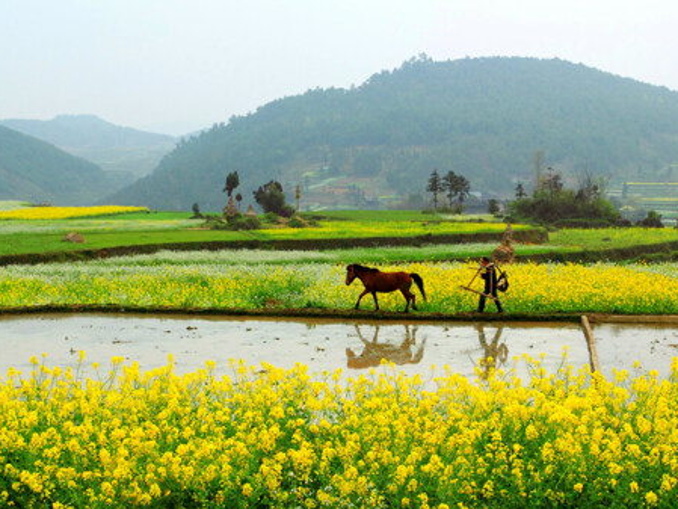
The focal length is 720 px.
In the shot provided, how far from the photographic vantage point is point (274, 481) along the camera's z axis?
265 inches

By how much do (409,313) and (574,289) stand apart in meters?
5.57

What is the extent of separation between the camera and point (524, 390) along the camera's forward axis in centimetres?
910

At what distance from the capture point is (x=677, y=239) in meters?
53.7

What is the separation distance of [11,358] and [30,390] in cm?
645

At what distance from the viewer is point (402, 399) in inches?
370

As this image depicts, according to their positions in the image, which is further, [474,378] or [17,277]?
[17,277]

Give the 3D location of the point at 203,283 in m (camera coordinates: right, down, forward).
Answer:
(-4.73, 1.00, 25.01)

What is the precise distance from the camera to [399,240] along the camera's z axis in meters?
48.2

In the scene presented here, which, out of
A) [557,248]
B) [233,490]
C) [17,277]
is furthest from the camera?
[557,248]

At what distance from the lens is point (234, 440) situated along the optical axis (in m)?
7.71

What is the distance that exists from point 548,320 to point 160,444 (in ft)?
43.5

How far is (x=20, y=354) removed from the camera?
15116 mm

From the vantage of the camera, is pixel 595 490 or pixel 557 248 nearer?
pixel 595 490

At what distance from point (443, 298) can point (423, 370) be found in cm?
739

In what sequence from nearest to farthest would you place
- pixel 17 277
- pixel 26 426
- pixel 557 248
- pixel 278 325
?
pixel 26 426 → pixel 278 325 → pixel 17 277 → pixel 557 248

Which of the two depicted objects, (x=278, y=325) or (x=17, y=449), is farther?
(x=278, y=325)

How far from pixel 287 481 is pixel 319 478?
13.6 inches

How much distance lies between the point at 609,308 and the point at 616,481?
14038 mm

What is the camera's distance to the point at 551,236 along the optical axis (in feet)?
196

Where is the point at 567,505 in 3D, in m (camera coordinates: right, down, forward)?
(2.19, 2.41, 6.99)

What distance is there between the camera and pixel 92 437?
821 cm

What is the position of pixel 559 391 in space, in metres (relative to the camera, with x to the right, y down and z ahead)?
(2.81, 1.75, 9.25)
